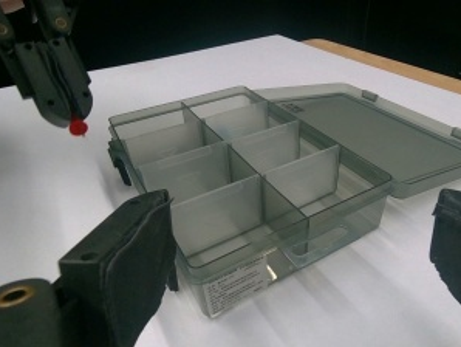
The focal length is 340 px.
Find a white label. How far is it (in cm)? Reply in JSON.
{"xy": [243, 282], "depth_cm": 17.2}
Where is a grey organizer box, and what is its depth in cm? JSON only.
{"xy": [252, 137], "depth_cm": 24.9}
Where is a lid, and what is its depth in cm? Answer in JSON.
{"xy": [426, 151], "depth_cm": 29.5}
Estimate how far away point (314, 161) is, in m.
0.228
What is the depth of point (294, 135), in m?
0.270
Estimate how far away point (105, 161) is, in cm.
30.5
